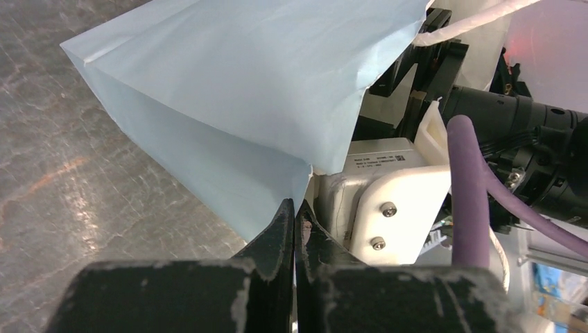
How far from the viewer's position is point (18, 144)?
0.275 meters

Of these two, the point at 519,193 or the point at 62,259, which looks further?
the point at 62,259

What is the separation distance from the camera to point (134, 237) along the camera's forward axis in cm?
32.6

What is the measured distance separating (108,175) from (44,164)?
0.053m

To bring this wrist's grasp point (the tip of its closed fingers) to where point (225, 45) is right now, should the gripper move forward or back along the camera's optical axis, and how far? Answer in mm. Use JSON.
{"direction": "forward", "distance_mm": 20}

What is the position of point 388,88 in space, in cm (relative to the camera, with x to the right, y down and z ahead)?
(4.3, -3.8, 14.3)

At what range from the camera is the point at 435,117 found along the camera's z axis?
0.419ft

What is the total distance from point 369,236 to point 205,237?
29.2cm

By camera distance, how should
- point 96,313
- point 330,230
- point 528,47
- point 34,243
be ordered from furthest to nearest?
point 528,47
point 34,243
point 330,230
point 96,313

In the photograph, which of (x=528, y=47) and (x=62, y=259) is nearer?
(x=62, y=259)

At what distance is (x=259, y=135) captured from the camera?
5.60 inches

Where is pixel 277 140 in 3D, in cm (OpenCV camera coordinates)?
(-1.0, -1.2, 13.6)

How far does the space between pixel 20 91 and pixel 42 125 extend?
34mm

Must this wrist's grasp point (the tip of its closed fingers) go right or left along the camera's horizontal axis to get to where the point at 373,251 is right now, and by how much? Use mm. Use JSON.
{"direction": "right", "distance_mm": 32}

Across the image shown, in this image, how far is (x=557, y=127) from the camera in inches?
5.82

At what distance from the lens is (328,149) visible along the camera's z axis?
0.394 feet

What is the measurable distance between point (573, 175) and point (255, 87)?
158 millimetres

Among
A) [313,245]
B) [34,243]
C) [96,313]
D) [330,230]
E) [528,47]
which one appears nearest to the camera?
[96,313]

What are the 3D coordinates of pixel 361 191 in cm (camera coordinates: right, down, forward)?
(2.3, 0.9, 10.8)

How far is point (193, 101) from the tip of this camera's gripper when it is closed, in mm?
83

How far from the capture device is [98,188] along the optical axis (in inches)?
12.12

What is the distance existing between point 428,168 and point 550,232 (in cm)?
10.0

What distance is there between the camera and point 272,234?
0.097 meters

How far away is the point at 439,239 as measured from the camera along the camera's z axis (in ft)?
1.925

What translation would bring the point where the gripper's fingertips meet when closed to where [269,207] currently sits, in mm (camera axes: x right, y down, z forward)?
(-14, 3, 15)

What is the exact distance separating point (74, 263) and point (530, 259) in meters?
0.893
